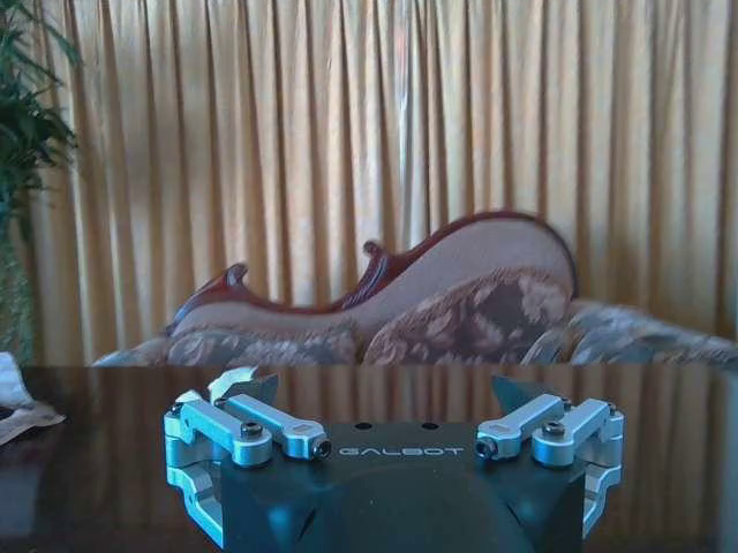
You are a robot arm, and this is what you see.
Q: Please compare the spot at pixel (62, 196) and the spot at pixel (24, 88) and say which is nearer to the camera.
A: the spot at pixel (24, 88)
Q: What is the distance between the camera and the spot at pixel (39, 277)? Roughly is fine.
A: approx. 245 cm
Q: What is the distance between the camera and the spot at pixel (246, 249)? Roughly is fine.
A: approx. 240 cm
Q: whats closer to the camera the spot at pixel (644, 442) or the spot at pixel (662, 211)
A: the spot at pixel (644, 442)
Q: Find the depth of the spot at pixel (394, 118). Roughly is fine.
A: approx. 228 cm
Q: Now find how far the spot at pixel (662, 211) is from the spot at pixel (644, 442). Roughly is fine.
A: approx. 232 cm
